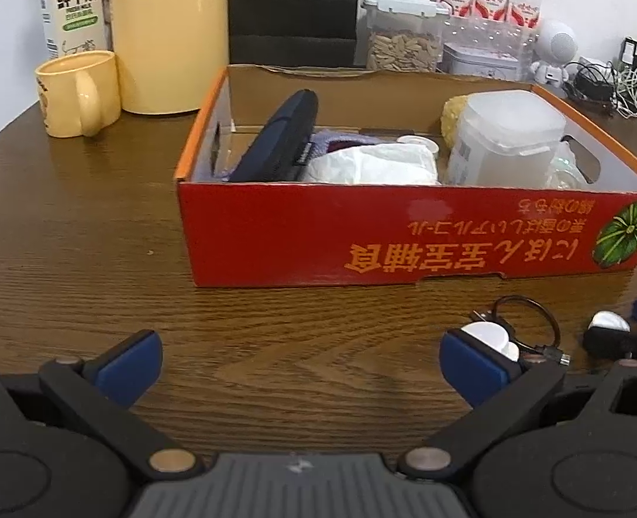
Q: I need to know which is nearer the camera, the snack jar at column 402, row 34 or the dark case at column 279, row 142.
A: dark case
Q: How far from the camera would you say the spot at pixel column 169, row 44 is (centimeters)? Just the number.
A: 40.3
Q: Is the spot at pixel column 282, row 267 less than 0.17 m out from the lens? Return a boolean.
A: false
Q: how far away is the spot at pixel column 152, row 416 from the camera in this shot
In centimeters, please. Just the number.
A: 18.1
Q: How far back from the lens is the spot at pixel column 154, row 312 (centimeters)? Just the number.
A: 23.0
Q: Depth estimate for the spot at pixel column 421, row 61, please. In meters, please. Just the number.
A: 0.539
